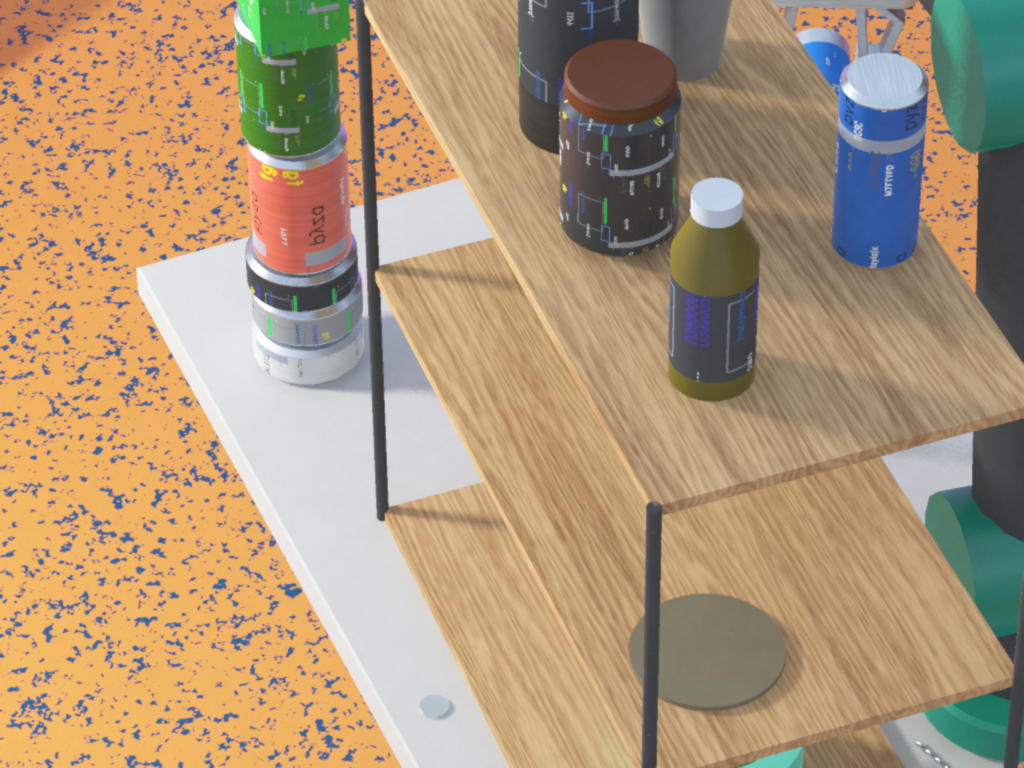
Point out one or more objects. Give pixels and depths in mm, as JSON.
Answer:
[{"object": "coin", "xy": [434, 706], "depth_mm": 3016}, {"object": "jar", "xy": [619, 148], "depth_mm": 2575}]

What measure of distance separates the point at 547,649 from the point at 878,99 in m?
0.65

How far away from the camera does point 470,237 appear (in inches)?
133.66

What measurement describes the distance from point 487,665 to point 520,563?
0.10 meters

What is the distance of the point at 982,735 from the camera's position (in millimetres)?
2960

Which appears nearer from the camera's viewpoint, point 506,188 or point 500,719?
point 506,188

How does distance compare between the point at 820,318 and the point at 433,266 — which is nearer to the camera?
the point at 820,318

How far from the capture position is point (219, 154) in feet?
15.85

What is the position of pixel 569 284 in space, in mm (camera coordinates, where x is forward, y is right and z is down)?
(2622, 35, -61)

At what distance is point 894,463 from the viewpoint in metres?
3.20

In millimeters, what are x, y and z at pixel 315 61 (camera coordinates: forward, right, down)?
(3075, -142, -232)

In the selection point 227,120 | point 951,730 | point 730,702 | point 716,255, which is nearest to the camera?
point 716,255

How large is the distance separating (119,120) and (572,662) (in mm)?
1968

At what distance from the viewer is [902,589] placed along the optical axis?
9.044ft

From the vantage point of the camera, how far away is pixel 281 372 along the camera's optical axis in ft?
10.70

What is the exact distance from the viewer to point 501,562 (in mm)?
3112

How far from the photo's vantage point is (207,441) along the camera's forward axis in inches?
176.39

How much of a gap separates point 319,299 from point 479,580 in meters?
0.27
